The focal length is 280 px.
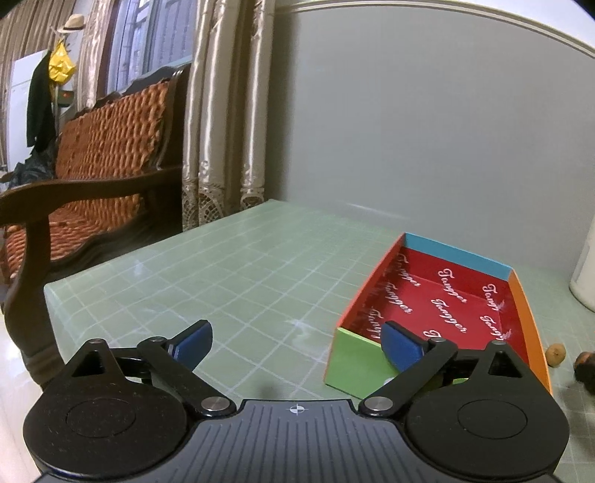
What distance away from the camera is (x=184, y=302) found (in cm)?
26.7

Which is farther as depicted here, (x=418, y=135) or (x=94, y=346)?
(x=418, y=135)

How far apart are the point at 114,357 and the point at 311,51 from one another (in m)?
0.720

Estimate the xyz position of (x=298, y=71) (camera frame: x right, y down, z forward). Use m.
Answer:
(0.003, -0.460, 0.580)

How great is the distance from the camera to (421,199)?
1.775 feet

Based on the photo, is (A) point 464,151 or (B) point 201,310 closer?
(B) point 201,310

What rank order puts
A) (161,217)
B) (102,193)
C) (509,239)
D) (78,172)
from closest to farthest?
(509,239)
(102,193)
(161,217)
(78,172)

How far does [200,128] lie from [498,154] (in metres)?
0.658

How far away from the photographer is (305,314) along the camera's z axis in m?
0.273

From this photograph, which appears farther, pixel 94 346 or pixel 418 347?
pixel 418 347

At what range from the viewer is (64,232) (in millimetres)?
742

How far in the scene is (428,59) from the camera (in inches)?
16.71

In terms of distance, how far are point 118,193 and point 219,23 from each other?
470 millimetres

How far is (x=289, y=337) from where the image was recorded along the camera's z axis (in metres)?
0.240

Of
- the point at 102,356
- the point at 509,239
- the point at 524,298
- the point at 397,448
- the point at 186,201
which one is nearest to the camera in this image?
the point at 397,448

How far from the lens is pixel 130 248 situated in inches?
26.04

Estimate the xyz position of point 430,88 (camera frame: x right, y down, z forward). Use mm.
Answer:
(274, -347, 450)

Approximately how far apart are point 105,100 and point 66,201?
36.95 inches

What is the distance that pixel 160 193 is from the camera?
68.2cm

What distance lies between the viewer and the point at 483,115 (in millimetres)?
410

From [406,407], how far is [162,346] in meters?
0.084

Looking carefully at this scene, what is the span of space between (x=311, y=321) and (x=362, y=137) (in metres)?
0.464

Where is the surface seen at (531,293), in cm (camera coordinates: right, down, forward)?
(39.5, 6.2, 34.1)
